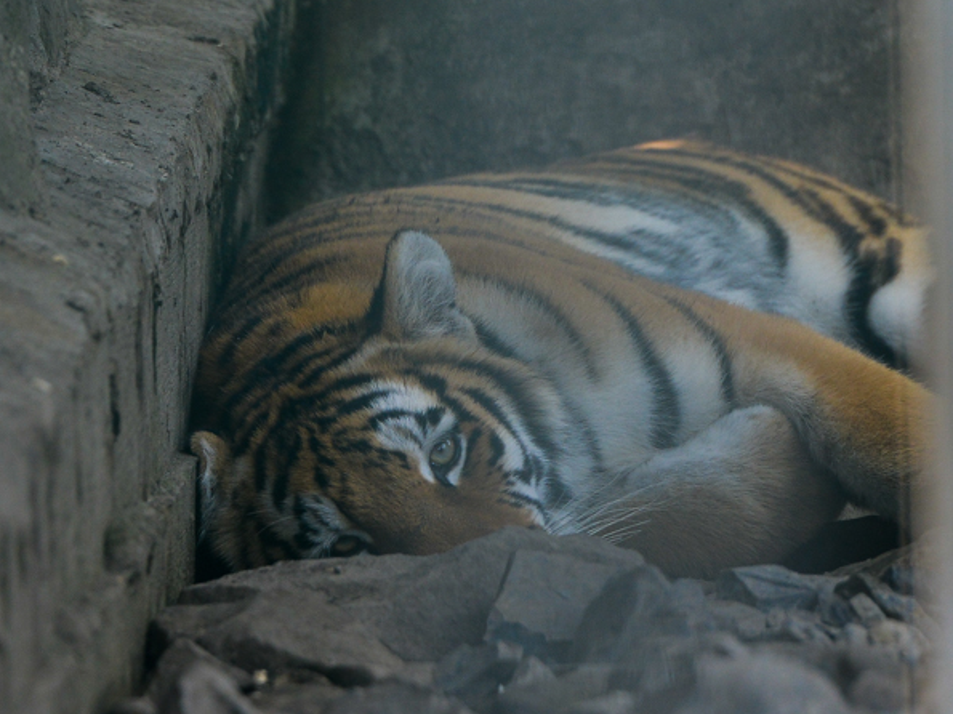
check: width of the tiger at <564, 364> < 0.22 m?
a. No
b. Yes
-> a. No
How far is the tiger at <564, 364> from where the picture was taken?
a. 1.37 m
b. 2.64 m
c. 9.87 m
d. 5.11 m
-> b. 2.64 m
